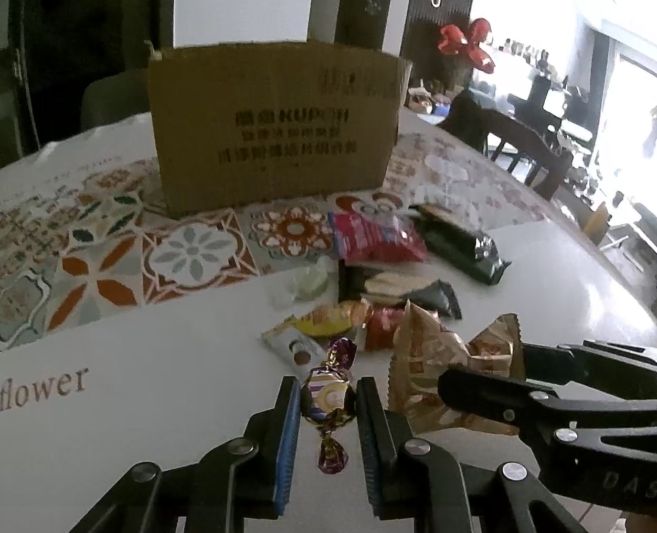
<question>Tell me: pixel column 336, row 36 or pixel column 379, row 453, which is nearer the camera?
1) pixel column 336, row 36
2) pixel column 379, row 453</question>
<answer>2</answer>
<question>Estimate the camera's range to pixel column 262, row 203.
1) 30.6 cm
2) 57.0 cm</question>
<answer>1</answer>
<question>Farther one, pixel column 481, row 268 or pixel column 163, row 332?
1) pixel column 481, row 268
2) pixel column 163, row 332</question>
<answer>1</answer>
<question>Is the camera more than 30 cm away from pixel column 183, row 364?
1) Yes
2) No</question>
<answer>2</answer>
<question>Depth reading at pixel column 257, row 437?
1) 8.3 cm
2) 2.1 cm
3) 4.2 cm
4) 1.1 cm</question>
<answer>1</answer>
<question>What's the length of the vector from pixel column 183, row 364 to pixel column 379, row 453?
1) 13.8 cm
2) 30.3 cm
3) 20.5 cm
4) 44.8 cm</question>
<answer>1</answer>
